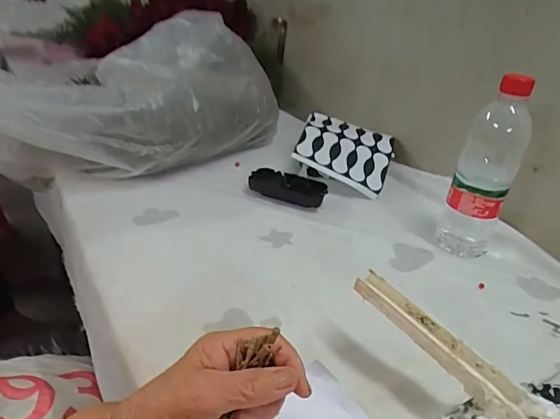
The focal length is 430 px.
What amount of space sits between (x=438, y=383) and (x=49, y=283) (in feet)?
4.84

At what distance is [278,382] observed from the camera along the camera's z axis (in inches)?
10.71

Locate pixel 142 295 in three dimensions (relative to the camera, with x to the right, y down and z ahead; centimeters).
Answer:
(-13.2, 8.3, 41.6)

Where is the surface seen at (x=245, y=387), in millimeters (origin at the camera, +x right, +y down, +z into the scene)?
(-21, 110, 266)

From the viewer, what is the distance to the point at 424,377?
37.5 cm

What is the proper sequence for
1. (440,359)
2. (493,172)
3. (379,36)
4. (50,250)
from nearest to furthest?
(440,359), (493,172), (379,36), (50,250)

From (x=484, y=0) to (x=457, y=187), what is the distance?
268 mm

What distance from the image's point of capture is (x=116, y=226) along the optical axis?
0.50 metres

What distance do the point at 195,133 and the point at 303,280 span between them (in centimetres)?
27.1

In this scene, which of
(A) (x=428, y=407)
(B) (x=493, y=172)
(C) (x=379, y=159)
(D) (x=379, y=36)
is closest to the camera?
(A) (x=428, y=407)

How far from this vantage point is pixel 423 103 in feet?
2.33

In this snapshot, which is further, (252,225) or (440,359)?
(252,225)

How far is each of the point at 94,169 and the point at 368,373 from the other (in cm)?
43.1

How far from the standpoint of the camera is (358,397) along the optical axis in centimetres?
35.3

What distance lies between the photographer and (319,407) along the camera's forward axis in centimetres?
33.7

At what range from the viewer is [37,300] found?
4.002ft

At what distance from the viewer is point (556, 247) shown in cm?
57.2

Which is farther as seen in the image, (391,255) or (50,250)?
(50,250)

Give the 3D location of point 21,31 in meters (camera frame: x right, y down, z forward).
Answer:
(-0.720, -0.496, 1.201)

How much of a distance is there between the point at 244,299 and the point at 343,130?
14.91 inches

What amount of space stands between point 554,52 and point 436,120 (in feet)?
0.66

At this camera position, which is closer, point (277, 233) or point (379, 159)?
point (277, 233)

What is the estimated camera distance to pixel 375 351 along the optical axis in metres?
0.40
